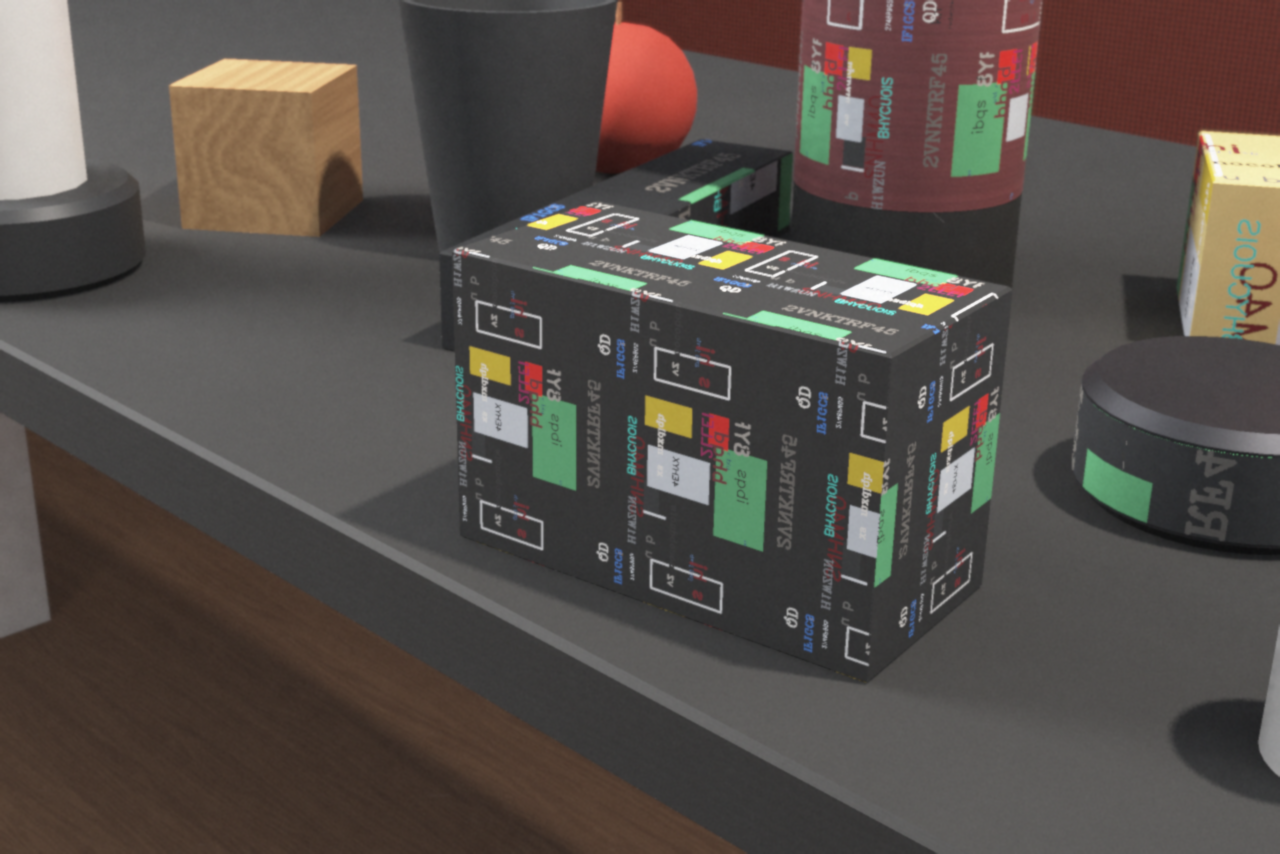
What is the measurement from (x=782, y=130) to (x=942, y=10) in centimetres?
33.1

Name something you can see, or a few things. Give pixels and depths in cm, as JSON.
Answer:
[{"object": "block", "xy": [267, 146], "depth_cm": 70.7}]

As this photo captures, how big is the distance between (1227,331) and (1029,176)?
10.21 inches

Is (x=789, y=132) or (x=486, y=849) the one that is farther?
(x=486, y=849)

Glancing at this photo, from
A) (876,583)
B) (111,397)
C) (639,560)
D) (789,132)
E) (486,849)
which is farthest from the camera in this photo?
(486,849)

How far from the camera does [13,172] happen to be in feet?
2.070

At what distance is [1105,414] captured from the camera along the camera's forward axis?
46.6 centimetres

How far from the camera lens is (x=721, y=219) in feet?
2.202

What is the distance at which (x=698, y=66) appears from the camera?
42.89 inches

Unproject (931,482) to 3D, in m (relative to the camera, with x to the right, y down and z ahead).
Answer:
(0.067, 0.013, 0.392)

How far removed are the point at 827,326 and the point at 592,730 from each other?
0.113m

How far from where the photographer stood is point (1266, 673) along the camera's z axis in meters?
0.397

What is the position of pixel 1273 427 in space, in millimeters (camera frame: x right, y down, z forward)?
(166, 0, 445)

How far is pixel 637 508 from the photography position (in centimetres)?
41.5

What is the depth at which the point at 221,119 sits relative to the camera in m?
0.706

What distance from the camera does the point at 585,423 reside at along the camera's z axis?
417 millimetres

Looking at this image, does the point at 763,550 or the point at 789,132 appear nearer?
the point at 763,550

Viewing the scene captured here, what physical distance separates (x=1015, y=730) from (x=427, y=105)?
1.264 ft
